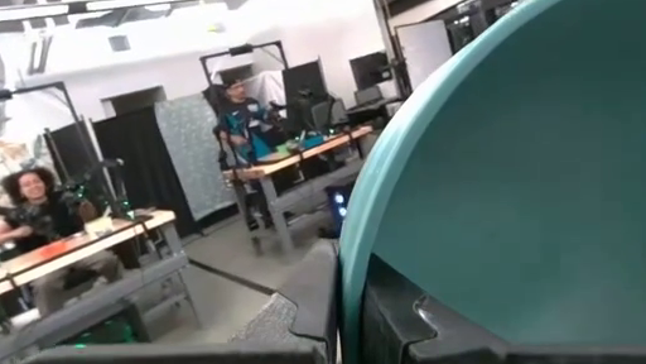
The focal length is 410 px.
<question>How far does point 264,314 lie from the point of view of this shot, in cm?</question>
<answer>I'd say 6.6 cm.</answer>
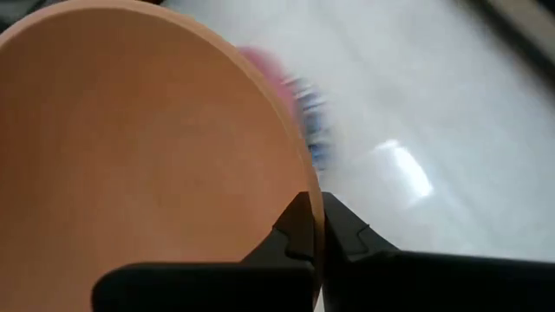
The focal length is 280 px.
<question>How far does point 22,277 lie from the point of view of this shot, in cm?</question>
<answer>I'd say 13.1 cm.</answer>
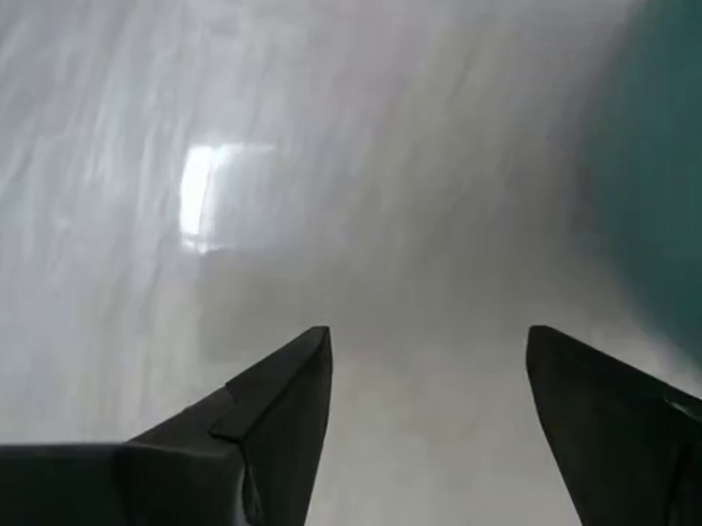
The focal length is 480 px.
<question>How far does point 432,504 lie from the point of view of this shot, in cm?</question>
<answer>I'd say 14.5 cm.</answer>
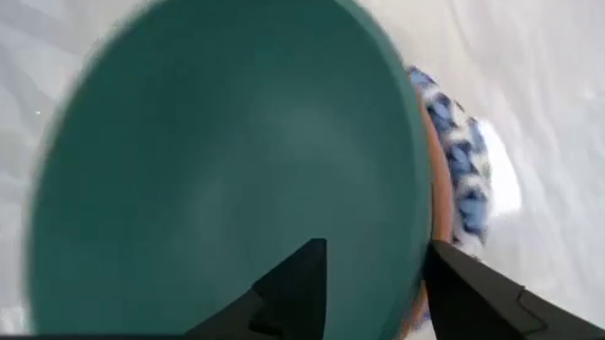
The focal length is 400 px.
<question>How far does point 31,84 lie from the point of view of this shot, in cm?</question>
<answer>I'd say 42.1 cm.</answer>
